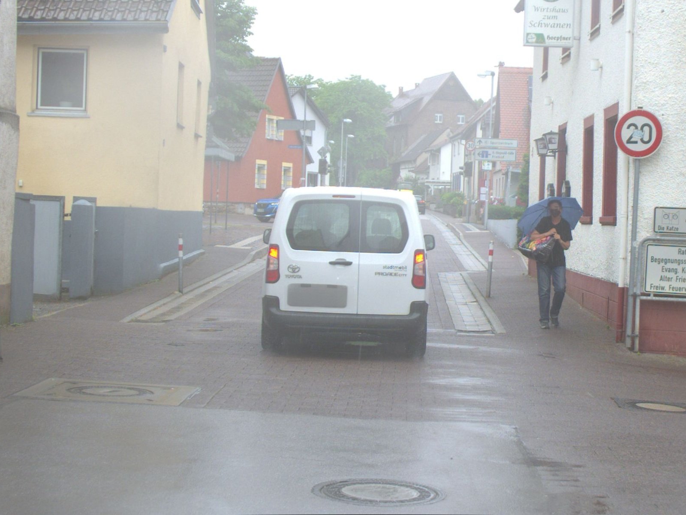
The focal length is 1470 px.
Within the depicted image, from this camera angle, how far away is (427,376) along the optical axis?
14.3 metres

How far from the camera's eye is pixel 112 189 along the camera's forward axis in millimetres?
26059

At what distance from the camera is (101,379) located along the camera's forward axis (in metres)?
13.1

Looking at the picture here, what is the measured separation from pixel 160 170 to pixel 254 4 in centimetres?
2529

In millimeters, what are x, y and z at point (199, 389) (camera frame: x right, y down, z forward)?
(-1257, 1142, 12854)

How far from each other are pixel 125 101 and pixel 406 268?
40.0ft

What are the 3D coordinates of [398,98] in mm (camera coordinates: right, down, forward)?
(575, -1616, 15069)

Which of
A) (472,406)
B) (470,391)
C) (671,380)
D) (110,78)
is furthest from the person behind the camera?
(110,78)

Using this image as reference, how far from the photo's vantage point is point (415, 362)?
15554 millimetres

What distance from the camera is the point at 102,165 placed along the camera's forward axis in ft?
85.5

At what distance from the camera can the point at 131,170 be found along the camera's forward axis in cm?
2605

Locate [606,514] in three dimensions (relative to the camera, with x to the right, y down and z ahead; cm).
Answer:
(133, 128, 738)

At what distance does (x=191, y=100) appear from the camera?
94.2ft

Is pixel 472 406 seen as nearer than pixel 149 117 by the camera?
Yes

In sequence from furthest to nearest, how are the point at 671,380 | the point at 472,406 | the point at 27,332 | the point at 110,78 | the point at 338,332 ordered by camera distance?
the point at 110,78 → the point at 27,332 → the point at 338,332 → the point at 472,406 → the point at 671,380

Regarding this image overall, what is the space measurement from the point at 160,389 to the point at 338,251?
326 centimetres

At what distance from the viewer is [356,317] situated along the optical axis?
49.3ft

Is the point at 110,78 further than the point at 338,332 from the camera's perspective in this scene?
Yes

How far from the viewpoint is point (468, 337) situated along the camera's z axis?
60.3 ft

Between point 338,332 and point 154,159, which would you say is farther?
point 154,159

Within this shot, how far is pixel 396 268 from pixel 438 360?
117 cm

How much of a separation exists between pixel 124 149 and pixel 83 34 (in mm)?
2110

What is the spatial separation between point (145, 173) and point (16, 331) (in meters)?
9.80
